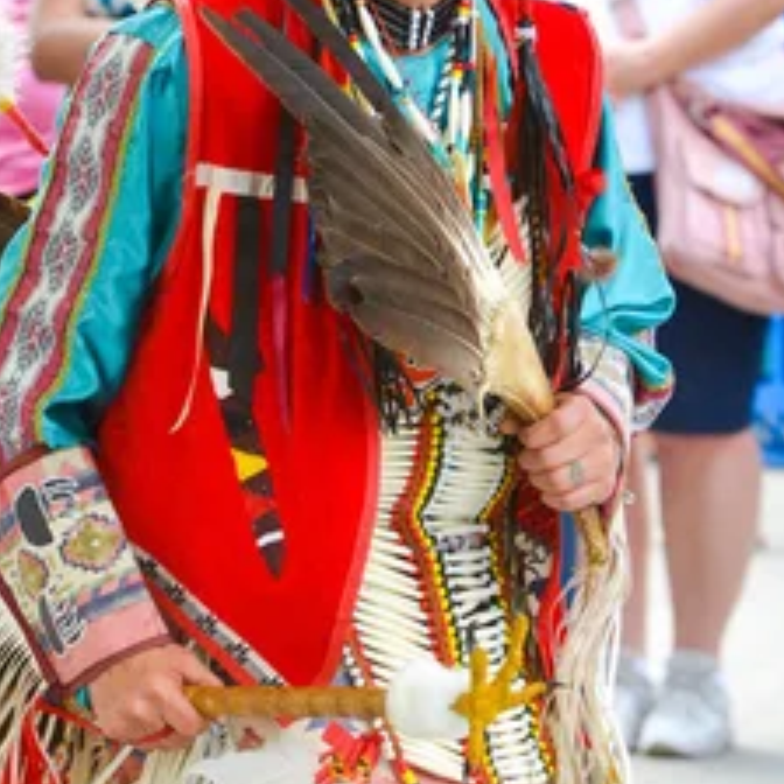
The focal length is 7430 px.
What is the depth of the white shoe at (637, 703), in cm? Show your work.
Opposite edges: (632, 654), (632, 754)
Real size across the view ≈ 20.7 cm
Apparent size = 754 − 654 = 100 px
Distance from the camera = focal length × real size / apparent size = 7430 × 20.7 / 100 = 1538.0 cm
